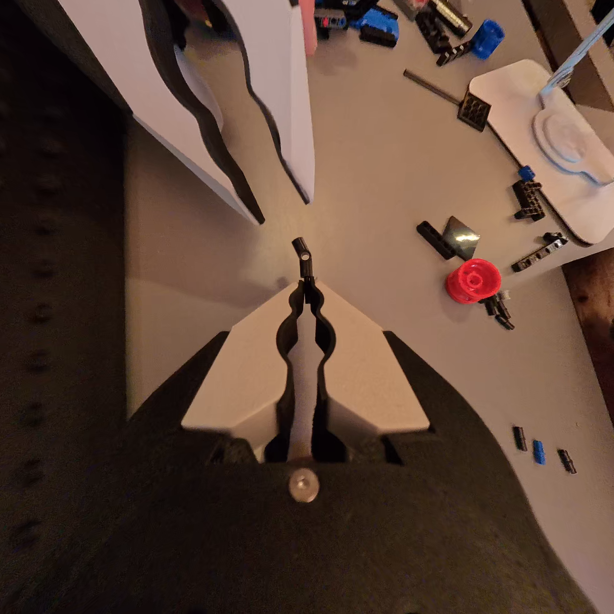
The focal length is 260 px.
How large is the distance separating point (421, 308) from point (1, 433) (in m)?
0.237

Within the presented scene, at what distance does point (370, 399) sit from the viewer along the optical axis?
7.0cm

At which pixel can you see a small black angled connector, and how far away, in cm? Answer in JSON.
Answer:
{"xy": [304, 259], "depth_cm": 14.7}

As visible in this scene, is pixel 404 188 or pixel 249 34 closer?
pixel 249 34

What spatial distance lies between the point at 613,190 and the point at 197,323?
1.583 ft

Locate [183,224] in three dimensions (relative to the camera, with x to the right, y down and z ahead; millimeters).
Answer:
(-79, -52, 164)

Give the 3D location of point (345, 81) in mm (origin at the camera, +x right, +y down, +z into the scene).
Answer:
(35, -207, 236)

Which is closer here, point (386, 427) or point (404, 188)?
point (386, 427)

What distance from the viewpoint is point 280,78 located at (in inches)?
3.61

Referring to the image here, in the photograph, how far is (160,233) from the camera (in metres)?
0.159

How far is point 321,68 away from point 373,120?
65mm

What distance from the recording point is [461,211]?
237 mm

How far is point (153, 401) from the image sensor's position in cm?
6.9

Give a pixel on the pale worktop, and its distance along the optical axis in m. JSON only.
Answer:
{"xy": [382, 199], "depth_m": 0.215}

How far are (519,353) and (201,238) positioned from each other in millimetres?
262

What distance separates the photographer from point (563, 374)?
222 millimetres

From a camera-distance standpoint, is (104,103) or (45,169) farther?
(104,103)

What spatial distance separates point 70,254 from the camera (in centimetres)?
12.7

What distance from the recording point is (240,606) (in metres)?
0.037
